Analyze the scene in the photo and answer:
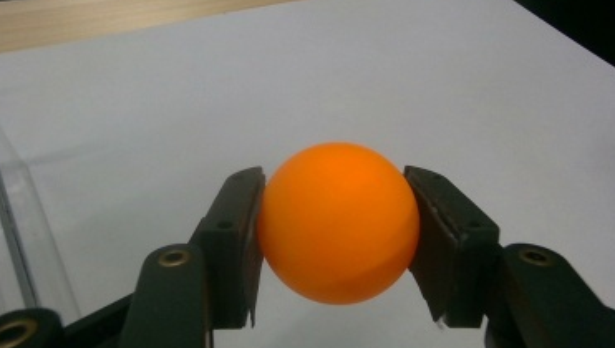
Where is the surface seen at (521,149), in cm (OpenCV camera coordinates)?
(18.4, -2.1, 31.3)

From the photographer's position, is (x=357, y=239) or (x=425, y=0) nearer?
(x=357, y=239)

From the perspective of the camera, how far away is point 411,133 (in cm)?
29.4

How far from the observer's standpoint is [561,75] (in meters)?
0.41

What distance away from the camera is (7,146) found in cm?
20.7

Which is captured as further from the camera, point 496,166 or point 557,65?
point 557,65

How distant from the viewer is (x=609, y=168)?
326 mm

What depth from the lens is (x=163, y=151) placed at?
0.757ft

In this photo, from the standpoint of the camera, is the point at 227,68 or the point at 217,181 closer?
the point at 217,181

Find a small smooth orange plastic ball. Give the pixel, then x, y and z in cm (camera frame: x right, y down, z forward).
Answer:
(337, 222), at (0.6, 0.9, 6.9)

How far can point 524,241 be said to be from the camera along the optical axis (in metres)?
0.26

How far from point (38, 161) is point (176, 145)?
78mm

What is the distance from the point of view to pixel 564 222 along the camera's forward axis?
0.28 metres

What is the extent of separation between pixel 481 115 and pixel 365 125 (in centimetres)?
12.1

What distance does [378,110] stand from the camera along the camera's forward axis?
301 millimetres

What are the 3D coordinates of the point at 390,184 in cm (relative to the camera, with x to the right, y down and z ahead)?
(1.7, 0.2, 7.2)

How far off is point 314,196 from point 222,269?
2.4cm

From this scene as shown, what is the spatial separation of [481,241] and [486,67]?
374mm
